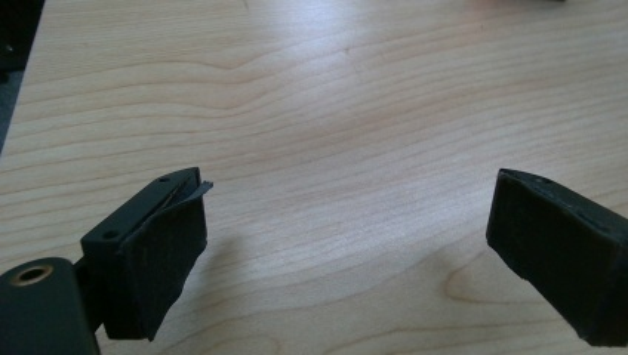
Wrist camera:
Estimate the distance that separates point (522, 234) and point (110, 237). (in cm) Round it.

9 centimeters.

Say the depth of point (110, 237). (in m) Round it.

0.06 meters.

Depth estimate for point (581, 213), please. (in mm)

65 millimeters.

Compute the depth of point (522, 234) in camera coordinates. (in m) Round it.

0.08 meters.

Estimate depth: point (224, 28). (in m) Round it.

0.17 meters.

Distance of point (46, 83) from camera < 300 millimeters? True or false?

True.

